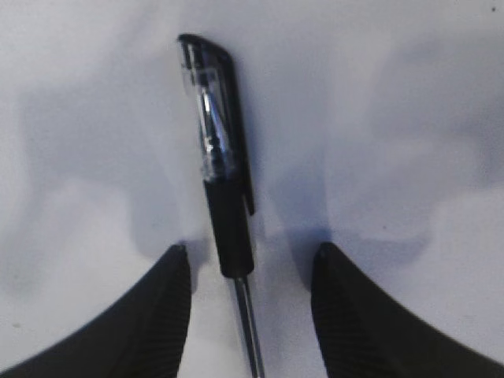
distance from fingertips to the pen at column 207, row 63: 2.3 in
